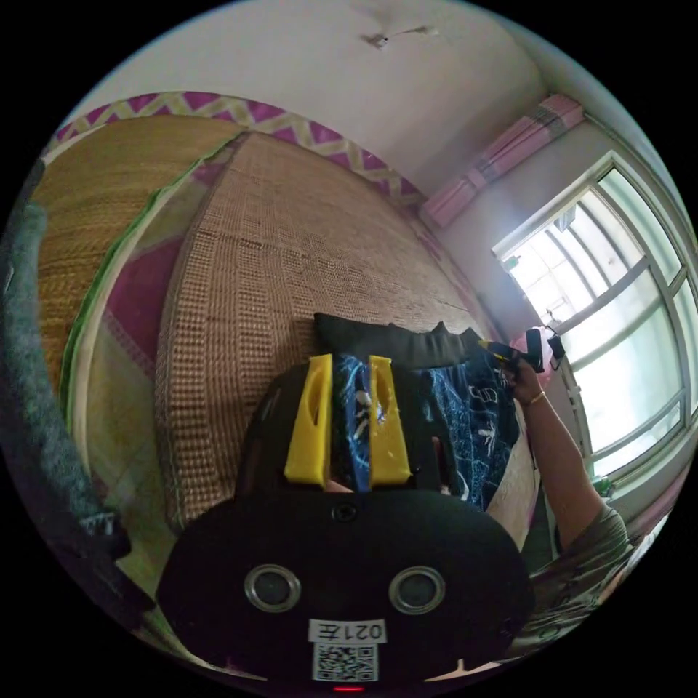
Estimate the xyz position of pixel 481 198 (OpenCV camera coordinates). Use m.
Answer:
(0.981, -1.193, 1.101)

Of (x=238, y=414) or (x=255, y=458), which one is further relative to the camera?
(x=238, y=414)

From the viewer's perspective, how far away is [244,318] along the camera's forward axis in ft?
0.548

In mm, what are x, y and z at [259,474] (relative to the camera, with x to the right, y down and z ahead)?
(-32, 41, 60)

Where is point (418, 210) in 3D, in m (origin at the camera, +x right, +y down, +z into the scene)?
(0.547, -1.207, 1.406)

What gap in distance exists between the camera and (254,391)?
0.144m

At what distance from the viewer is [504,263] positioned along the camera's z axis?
1137mm

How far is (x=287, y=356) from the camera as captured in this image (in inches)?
7.00

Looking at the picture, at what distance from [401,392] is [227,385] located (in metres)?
0.121

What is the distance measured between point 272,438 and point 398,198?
183.4 cm

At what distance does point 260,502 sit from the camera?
0.153 ft

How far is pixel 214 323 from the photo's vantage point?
0.479ft

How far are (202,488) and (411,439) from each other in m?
0.125

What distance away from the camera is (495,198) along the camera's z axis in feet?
3.393

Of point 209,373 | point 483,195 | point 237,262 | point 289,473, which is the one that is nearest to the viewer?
point 289,473

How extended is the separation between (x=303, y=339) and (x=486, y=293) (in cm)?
150.1

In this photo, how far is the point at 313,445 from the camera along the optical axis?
2.78 inches

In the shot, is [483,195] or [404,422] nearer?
[404,422]

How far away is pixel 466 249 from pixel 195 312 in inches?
66.32

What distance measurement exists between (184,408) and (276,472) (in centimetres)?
9.5

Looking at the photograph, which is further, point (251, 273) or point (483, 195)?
point (483, 195)

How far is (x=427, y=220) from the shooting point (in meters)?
1.386

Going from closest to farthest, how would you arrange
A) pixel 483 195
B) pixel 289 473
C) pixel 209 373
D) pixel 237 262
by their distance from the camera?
1. pixel 289 473
2. pixel 209 373
3. pixel 237 262
4. pixel 483 195
